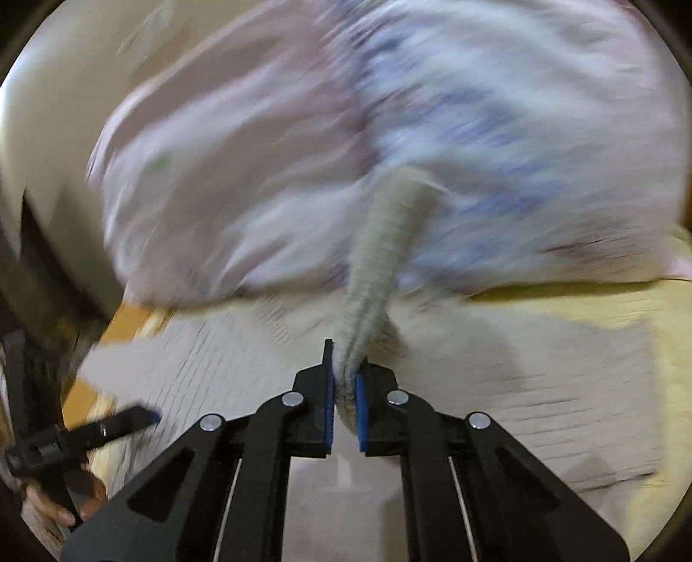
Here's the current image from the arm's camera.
Give me the range from the camera to pixel x=327, y=272.
Roughly 271 mm.
Camera distance of pixel x=544, y=200?
Roughly 155 mm.
From where this photo was taken, how far away is pixel x=511, y=129?
Roughly 144 mm.
Pick the nearer of pixel x=537, y=338 and pixel x=123, y=260.
Pixel x=537, y=338.
Under 35 mm from the camera, pixel x=400, y=441? Answer yes or no.
No.
What's the depth to pixel x=182, y=293?
Roughly 327 mm.
what's the real distance pixel x=544, y=200 to pixel x=123, y=260
Roughly 524 mm.
If you stretched a string from pixel x=537, y=338 straight to pixel x=400, y=441, how long would it be?
Roughly 202 mm.
